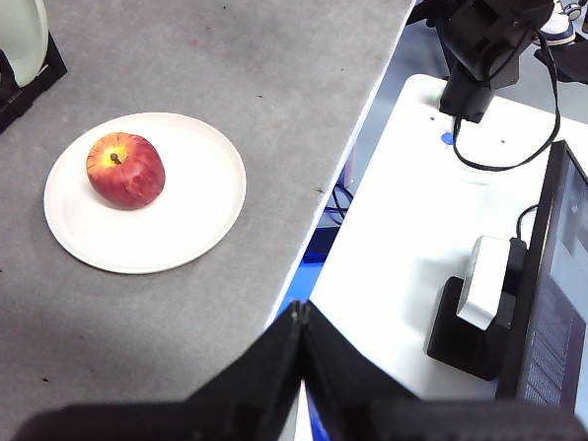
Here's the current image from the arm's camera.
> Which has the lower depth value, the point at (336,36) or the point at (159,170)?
The point at (159,170)
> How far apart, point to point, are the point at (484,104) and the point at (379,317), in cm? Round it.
30 cm
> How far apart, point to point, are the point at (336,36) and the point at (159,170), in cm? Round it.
34 cm
